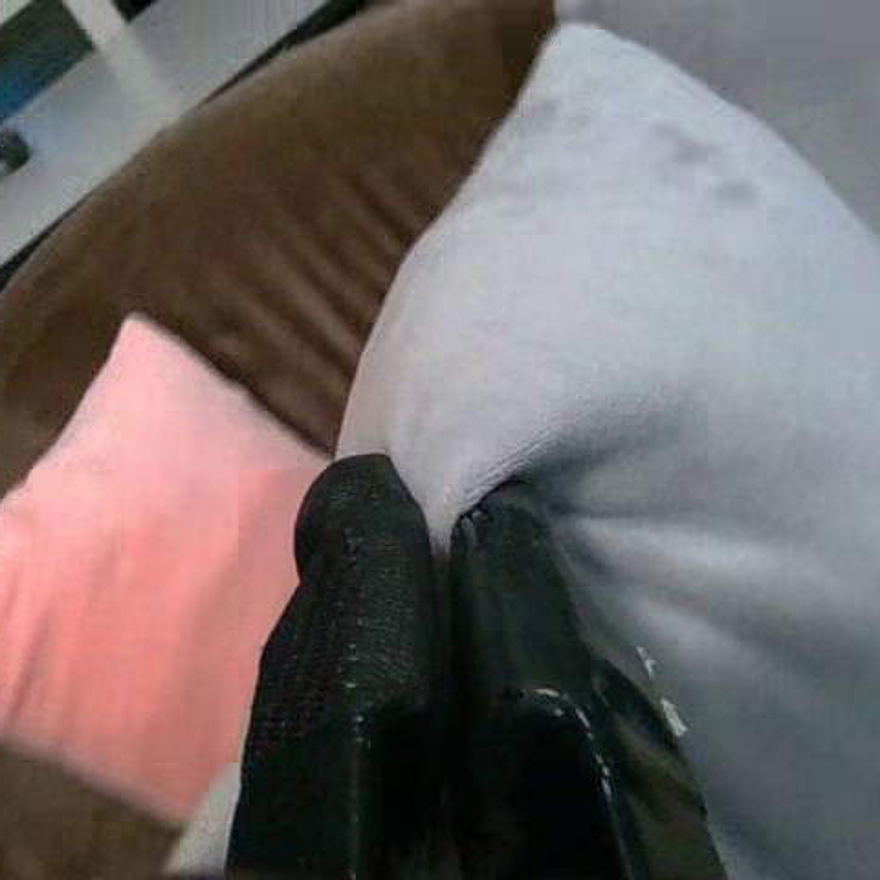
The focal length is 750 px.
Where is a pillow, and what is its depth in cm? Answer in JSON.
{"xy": [92, 640], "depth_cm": 39.1}
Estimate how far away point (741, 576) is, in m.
0.095
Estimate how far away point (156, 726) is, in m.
0.391
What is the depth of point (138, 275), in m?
0.579
